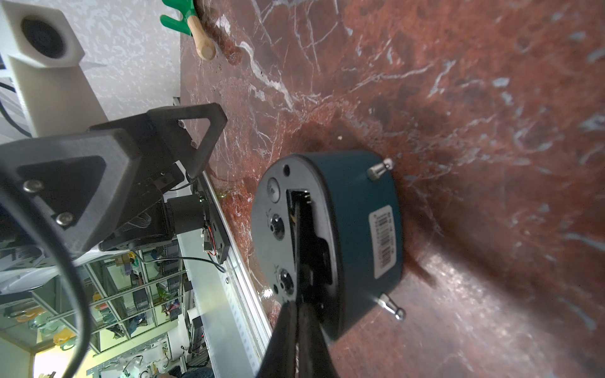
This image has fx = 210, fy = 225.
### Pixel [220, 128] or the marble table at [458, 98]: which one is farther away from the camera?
Pixel [220, 128]

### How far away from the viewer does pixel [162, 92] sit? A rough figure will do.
Approx. 53 centimeters

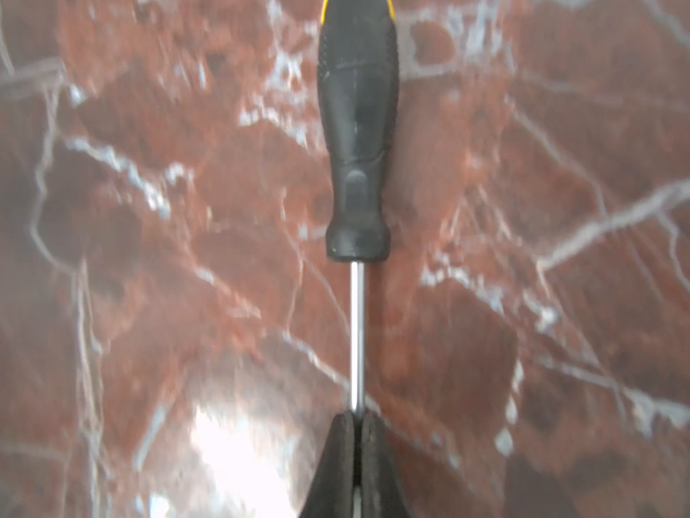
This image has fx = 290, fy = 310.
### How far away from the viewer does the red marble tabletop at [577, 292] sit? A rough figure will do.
Approx. 9 centimeters

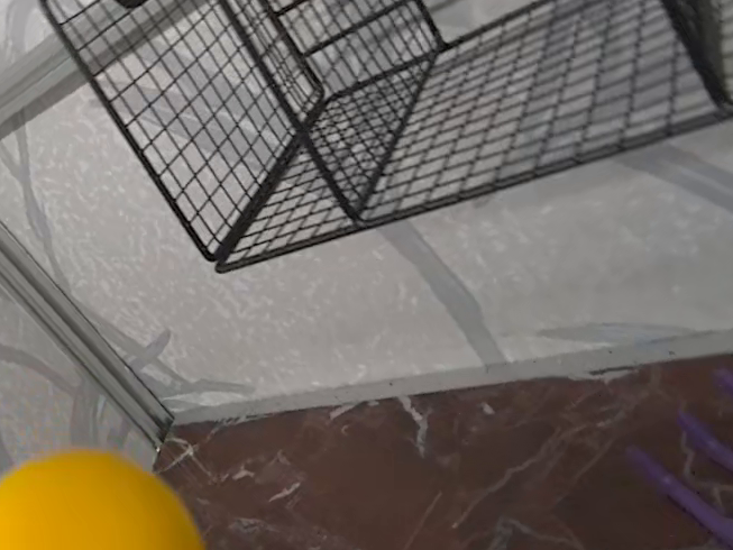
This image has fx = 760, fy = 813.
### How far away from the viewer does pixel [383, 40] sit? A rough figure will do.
Approx. 48 centimeters

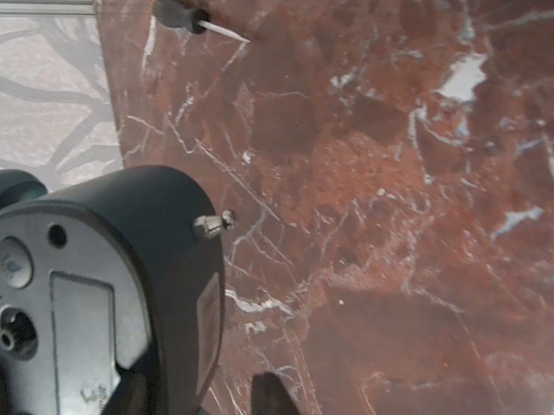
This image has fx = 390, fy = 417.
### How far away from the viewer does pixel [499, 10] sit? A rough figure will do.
Approx. 17 centimeters

